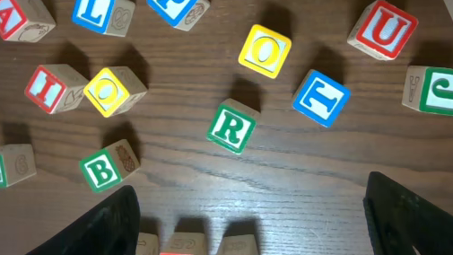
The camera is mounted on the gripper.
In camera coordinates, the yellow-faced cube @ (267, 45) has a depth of 20.2 cm.
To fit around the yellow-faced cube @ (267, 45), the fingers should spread 3.0 cm.
